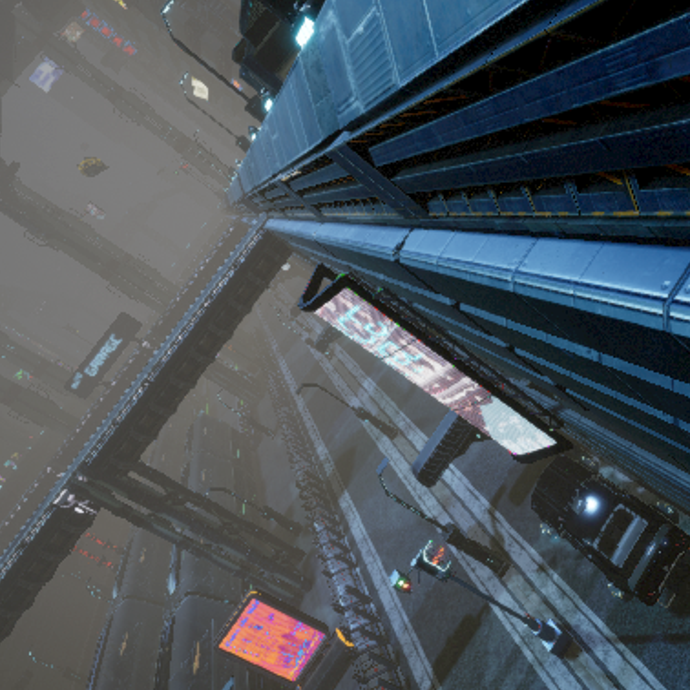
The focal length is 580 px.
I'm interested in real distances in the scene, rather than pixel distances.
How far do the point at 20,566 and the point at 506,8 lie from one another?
1140 inches

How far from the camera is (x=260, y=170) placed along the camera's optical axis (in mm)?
13795

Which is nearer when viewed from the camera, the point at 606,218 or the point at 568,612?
the point at 606,218

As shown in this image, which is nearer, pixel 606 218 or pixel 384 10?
pixel 606 218

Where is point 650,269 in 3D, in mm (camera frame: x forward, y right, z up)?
(2831, 1570, 392)

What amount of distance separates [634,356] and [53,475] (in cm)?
5991

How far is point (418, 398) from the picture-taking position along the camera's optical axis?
31.1 meters

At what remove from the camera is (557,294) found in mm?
3505

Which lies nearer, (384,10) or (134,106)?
(384,10)

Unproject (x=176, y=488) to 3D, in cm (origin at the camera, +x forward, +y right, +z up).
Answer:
(2975, -785, -659)

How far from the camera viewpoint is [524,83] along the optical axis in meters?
2.47

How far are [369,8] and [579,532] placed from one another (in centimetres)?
1471

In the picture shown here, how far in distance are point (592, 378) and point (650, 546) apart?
10.4m

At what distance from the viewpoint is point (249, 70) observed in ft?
48.5

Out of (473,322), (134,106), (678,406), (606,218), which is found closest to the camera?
(606,218)

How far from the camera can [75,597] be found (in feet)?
210

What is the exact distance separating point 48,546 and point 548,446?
21.6 meters

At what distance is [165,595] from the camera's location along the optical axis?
43.0 metres

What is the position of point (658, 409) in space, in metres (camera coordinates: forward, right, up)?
(4.51, 2.50, -0.50)

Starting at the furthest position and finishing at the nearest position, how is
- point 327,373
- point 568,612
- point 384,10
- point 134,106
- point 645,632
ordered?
point 134,106 → point 327,373 → point 568,612 → point 645,632 → point 384,10

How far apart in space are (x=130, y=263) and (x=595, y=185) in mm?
74510

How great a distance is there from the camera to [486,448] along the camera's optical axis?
23.8 metres

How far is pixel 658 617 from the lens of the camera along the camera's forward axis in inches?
567
